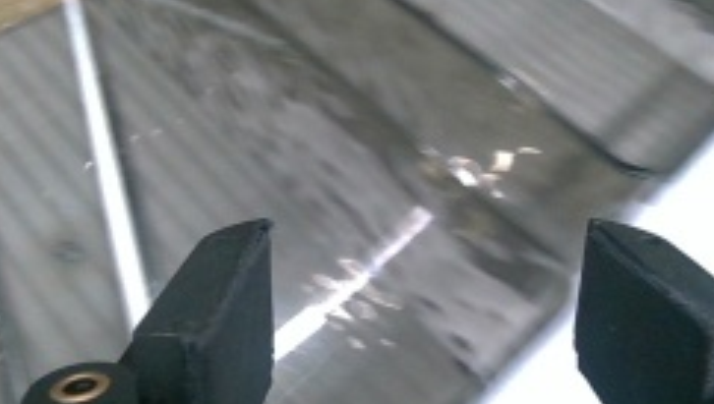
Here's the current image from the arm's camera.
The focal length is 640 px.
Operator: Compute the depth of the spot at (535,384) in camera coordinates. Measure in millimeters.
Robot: It's roughly 207 millimeters from the lens.
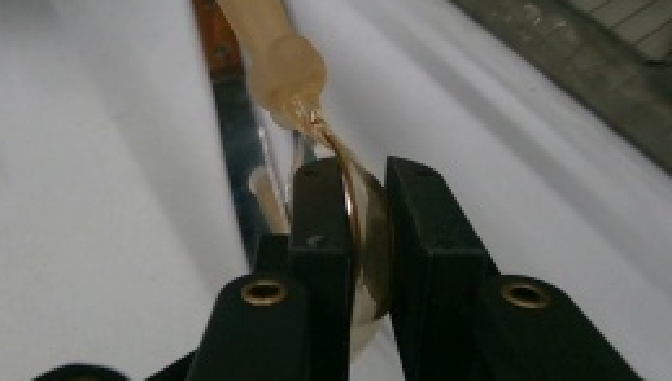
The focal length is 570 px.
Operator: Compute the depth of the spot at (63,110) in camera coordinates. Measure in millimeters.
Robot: It's roughly 202 millimeters from the lens.
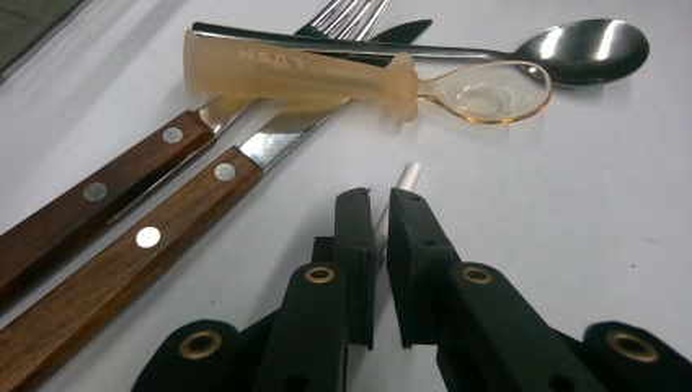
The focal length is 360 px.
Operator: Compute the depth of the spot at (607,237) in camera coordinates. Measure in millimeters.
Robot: It's roughly 125 millimeters from the lens.
